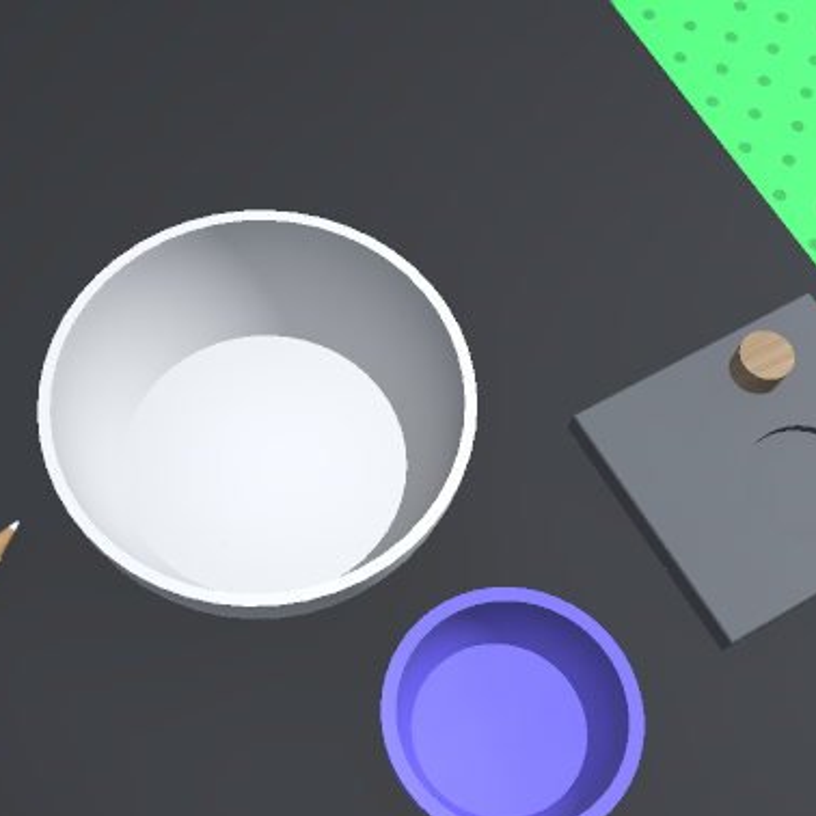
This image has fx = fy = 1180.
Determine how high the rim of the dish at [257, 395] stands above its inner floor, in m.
0.042
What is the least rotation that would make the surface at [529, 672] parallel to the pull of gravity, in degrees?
90
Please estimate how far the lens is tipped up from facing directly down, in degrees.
26
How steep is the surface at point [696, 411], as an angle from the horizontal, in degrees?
0
